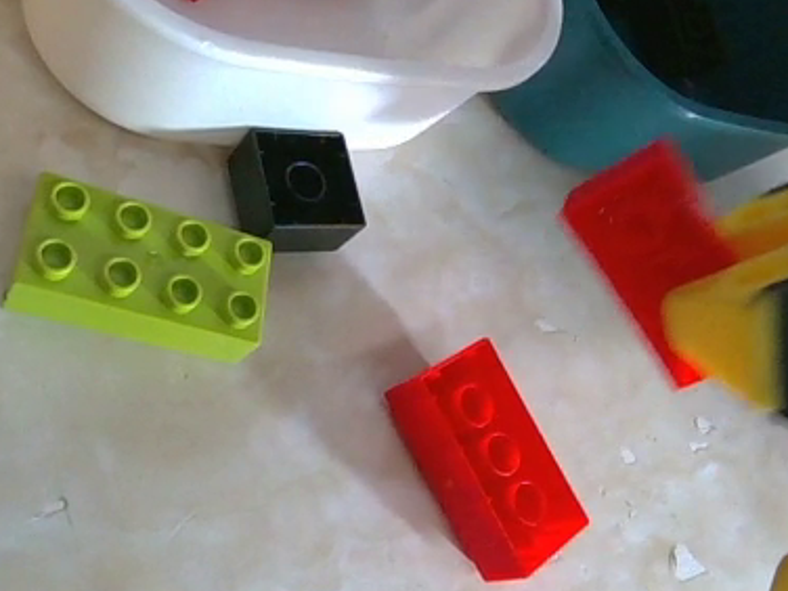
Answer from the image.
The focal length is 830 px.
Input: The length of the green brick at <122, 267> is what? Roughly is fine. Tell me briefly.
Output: 6 centimetres.
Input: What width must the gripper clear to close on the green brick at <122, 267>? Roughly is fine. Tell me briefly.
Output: 3 centimetres
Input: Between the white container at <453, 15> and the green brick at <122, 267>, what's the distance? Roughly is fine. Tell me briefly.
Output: About 16 centimetres apart.
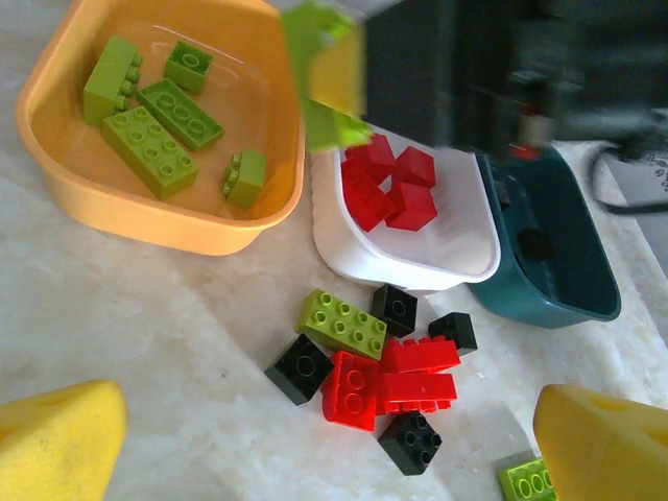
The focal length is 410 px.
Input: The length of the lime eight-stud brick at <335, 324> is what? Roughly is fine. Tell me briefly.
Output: 7 centimetres.
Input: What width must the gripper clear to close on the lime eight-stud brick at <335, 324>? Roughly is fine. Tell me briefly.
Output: 3 centimetres
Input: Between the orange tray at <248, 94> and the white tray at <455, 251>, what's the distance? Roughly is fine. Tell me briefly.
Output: About 24 centimetres apart.
